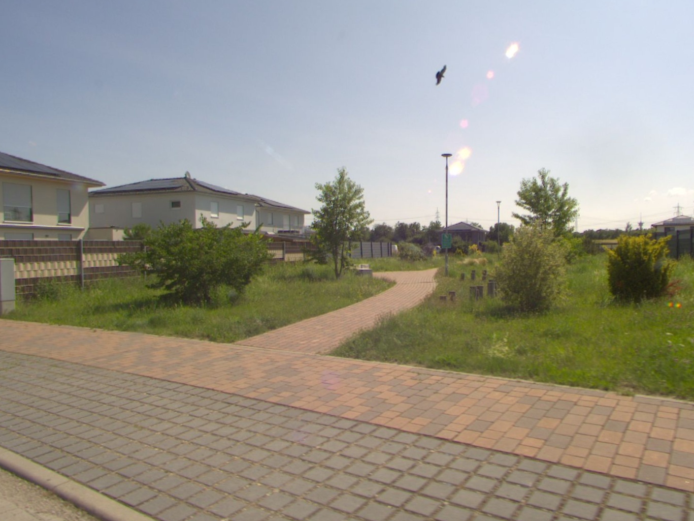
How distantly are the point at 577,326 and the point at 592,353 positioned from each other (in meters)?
1.51

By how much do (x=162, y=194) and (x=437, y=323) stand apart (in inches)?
1493

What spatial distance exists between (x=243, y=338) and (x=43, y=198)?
29.3 m

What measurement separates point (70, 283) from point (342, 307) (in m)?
8.56

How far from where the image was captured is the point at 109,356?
7480 millimetres

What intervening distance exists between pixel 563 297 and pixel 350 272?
43.4ft

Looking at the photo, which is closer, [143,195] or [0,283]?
[0,283]

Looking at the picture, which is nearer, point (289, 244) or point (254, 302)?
point (254, 302)

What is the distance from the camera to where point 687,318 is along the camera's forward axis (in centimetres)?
793

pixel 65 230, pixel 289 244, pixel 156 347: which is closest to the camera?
pixel 156 347

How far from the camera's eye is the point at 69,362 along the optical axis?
715cm

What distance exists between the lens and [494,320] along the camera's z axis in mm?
8871

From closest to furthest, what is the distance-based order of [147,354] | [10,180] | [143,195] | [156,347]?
[147,354], [156,347], [10,180], [143,195]

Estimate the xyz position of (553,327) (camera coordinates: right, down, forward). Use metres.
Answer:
(3.24, 1.01, 7.60)

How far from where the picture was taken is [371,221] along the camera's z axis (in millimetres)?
21779

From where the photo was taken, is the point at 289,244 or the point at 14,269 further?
the point at 289,244

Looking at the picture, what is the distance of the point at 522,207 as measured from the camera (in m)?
22.7

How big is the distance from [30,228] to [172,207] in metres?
12.2

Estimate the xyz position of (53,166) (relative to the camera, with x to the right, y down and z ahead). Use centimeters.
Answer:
(-1893, -582, 3398)

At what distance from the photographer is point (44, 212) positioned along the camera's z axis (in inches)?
1257

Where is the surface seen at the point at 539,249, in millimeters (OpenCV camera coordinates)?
(4025, -213, 10116)

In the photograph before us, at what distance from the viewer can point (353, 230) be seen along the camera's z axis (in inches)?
841

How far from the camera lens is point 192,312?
10.6m
